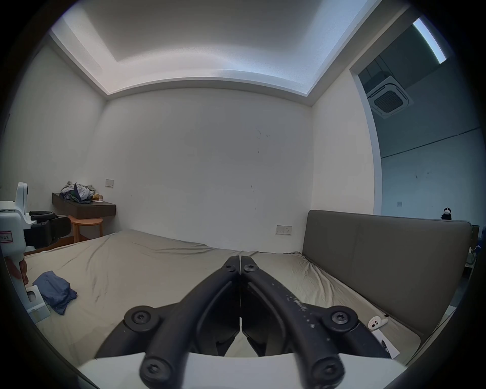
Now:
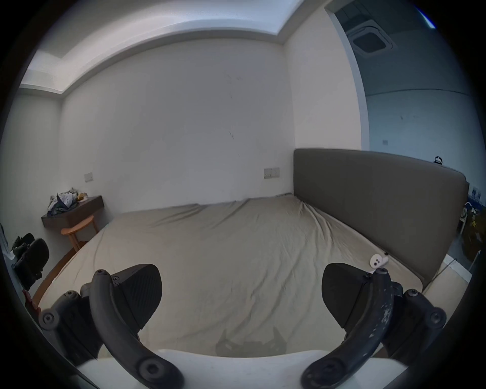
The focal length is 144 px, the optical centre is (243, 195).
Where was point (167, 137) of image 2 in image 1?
[193, 175]
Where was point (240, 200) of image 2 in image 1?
[248, 251]
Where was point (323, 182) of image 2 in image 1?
[332, 245]
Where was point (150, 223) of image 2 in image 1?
[155, 249]
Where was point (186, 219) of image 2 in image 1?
[191, 256]
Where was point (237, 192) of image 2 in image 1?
[247, 242]
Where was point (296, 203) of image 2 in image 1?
[302, 263]
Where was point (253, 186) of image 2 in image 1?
[263, 240]
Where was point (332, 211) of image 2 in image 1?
[338, 274]
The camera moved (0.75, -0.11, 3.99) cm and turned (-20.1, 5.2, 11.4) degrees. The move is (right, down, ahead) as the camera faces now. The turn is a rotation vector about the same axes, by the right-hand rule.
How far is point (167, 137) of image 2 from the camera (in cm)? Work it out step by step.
Match in image 1: (193, 175)
Lens distortion: too large to triangulate
Estimated depth ≈ 118.3 cm
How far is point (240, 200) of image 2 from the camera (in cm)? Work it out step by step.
Match in image 1: (248, 251)
Lens distortion: small
Without the rotation = (248, 251) rotated by (20.1, -5.2, -11.4) degrees = (240, 197)
Shift in y = 197 − 200 = -3 px, too small to triangulate
Estimated depth ≈ 147.6 cm
